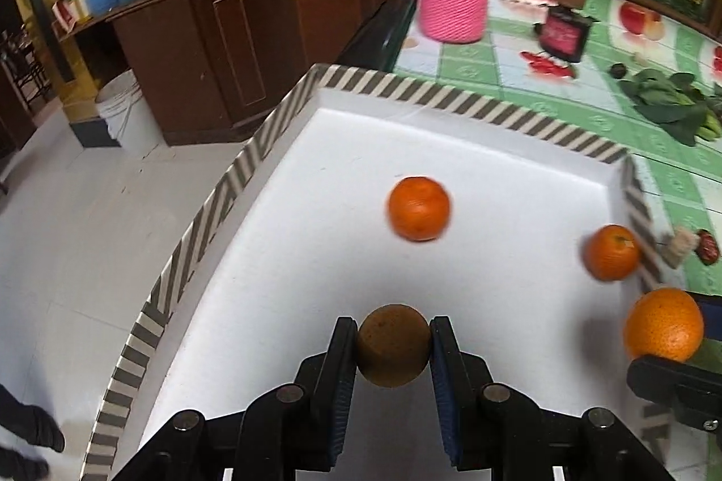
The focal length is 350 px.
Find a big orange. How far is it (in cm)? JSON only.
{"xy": [419, 201], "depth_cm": 16.4}
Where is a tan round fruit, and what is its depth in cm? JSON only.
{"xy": [394, 336], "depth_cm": 10.6}
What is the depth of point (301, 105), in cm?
20.6
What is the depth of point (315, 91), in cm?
22.1
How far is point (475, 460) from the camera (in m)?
0.065
